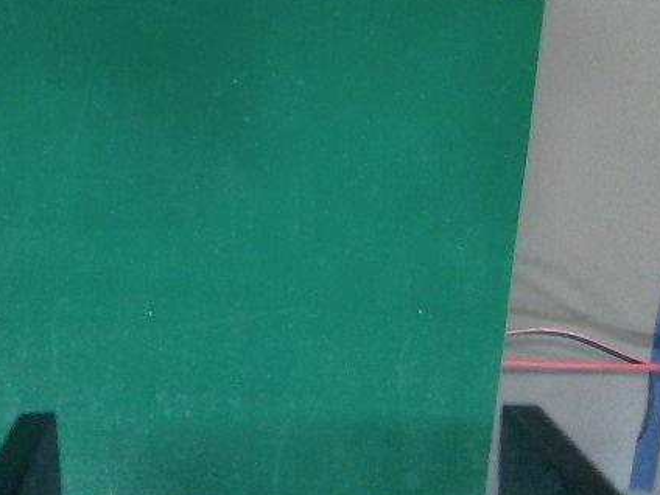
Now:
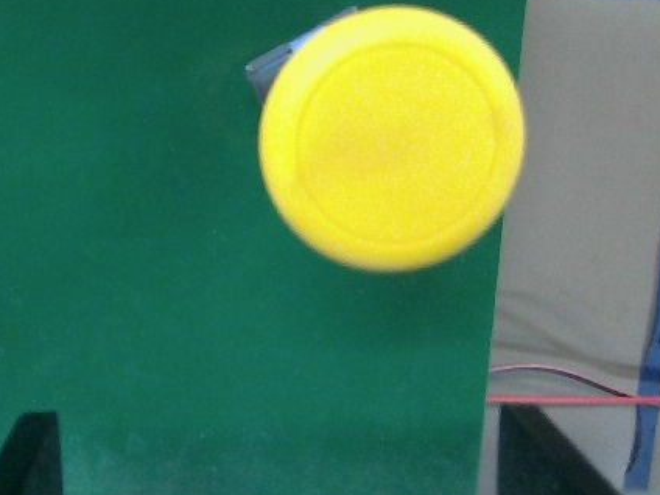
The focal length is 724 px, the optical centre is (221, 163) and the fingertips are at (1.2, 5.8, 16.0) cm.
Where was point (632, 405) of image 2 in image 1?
[645, 372]
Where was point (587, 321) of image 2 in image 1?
[601, 288]
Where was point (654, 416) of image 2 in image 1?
out of view
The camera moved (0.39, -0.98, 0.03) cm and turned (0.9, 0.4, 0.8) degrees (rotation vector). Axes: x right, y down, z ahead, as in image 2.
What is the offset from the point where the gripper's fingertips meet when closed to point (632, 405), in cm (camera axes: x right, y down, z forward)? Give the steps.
Match in image 1: (645, 372)
Lens distortion: small
With the camera's turn undone = (645, 372) rotated by (-0.9, -0.4, -0.8) degrees = (643, 378)
Disparity in y = 378 − 405 = -27 px
Pixels from centre = 378 − 163 = 215 px
Depth = (focal length × move down − pixels from centre × move ahead) ÷ disparity = (724 × (-0.98) − 215 × 0.03) ÷ (-27) = (-709.52 − 6.45) ÷ (-27) = -715.97 ÷ (-27) = 26.5 cm
Right of the camera = (x − centre x) × depth ÷ focal length = (632 − 221) × 26.5 ÷ 724 = 15.0 cm
Down from the camera = (y − centre y) × depth ÷ focal length = (405 − 163) × 26.5 ÷ 724 = 8.9 cm
From the fingertips = (right, down, depth) − fingertips = (15.0, 8.9, 26.5) − (1.2, 5.8, 16.0) = (13.8, 3.1, 10.5) cm
Between the fingers? no
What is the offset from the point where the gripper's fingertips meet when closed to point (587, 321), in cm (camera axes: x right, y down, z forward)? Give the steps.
Match in image 1: (601, 288)
Lens distortion: small
With the camera's turn undone = (601, 288) rotated by (-0.9, -0.4, -0.8) degrees = (597, 294)
Disparity in y = 294 − 321 = -27 px
Pixels from centre = 294 − 163 = 131 px
Depth = (focal length × move down − pixels from centre × move ahead) ÷ disparity = (724 × (-0.98) − 131 × 0.03) ÷ (-27) = (-709.52 − 3.93) ÷ (-27) = -713.45 ÷ (-27) = 26.4 cm
Right of the camera = (x − centre x) × depth ÷ focal length = (587 − 221) × 26.4 ÷ 724 = 13.3 cm
Down from the camera = (y − centre y) × depth ÷ focal length = (321 − 163) × 26.4 ÷ 724 = 5.8 cm
From the fingertips = (right, down, depth) − fingertips = (13.3, 5.8, 26.4) − (1.2, 5.8, 16.0) = (12.1, 0.0, 10.4) cm
Between the fingers? no
